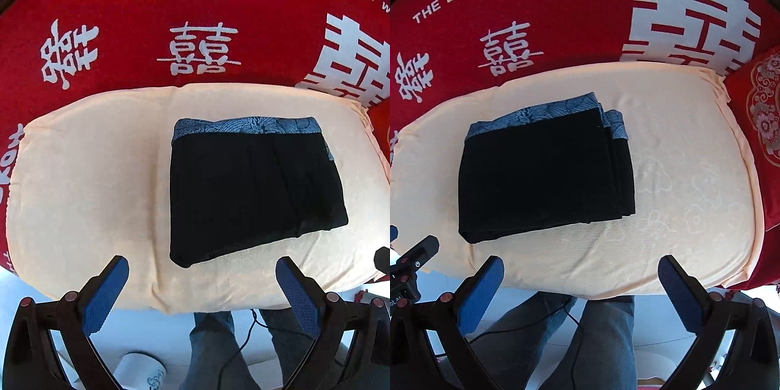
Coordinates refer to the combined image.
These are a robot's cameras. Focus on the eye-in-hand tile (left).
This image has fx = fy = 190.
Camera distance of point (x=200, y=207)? Its depth is about 23.3 cm.
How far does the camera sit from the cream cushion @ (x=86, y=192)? It's roughly 32.3 cm from the lens.
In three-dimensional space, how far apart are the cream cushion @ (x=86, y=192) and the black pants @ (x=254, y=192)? Straight line: 30.6 cm.
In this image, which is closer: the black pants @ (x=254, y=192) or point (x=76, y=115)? It's the black pants @ (x=254, y=192).
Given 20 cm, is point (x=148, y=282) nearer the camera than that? no
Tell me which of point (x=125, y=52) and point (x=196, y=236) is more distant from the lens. Point (x=125, y=52) is the farther one.
